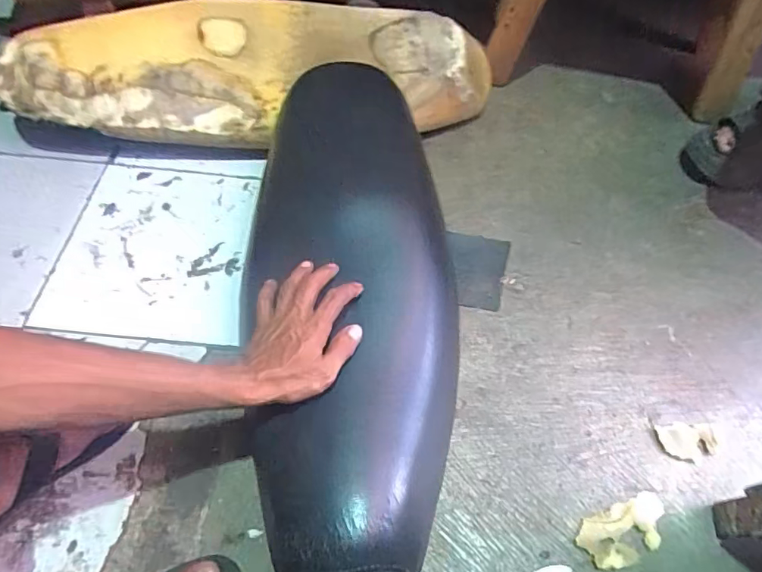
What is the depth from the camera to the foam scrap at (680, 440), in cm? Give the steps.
Edges: (654, 438), (717, 446)
Actual size parallel to the image plane: about 8.1 cm
Size in the image = sqrt((717 - 654)^2 + (446 - 438)^2) = 64 px
Focal length: about 480 px
Depth = focal length * actual size / size in the image = 480 * 8.1 / 64 = 60.8 cm
